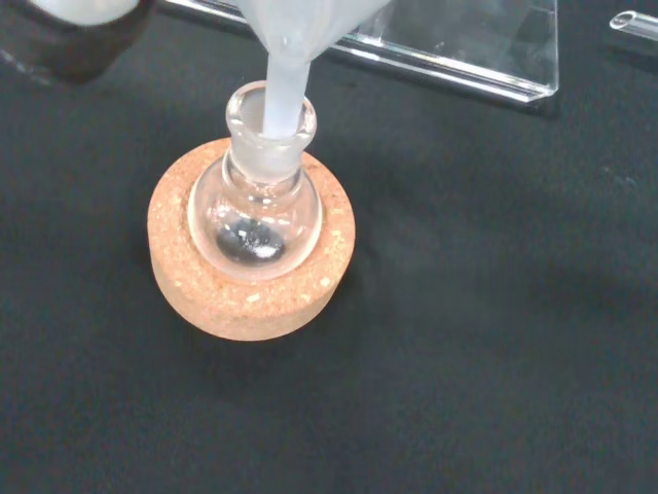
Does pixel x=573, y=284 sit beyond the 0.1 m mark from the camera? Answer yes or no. yes
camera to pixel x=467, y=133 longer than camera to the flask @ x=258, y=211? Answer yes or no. yes
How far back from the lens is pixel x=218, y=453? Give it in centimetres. approximately 22.5 cm
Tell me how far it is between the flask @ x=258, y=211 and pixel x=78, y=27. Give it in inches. approximately 6.0 in
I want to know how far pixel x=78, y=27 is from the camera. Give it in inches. approximately 11.6 in
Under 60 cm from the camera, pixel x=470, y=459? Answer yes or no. yes
